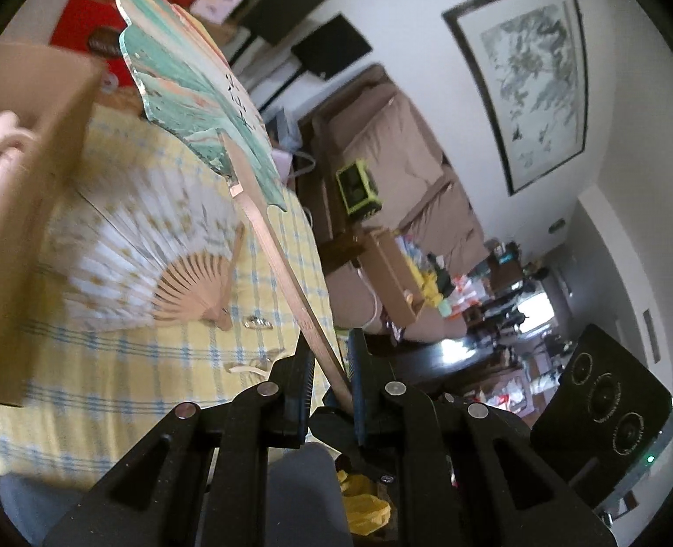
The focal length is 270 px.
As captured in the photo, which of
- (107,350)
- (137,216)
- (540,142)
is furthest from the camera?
(540,142)

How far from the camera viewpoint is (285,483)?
206 millimetres

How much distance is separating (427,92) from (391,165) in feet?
1.59

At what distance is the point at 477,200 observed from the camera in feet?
6.16

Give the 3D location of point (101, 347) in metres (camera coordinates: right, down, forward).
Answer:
(-0.186, 0.060, 0.148)

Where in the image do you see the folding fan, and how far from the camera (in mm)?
(157, 257), 221 mm

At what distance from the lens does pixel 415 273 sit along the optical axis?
119.1cm

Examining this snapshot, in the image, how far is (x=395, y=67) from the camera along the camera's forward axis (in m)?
0.91

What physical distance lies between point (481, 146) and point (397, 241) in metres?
0.94

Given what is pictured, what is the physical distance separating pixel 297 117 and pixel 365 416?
4.117 feet

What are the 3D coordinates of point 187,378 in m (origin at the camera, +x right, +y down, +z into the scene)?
(-0.132, 0.095, 0.201)

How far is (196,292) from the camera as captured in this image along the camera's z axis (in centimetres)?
24.6

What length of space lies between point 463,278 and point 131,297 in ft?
5.68

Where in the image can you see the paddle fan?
[192,96]

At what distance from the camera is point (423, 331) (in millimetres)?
1203

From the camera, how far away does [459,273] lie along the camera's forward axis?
198.8 centimetres

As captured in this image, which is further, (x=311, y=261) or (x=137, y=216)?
(x=311, y=261)

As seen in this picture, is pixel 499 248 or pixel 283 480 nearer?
pixel 283 480

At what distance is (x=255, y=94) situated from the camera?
0.91m
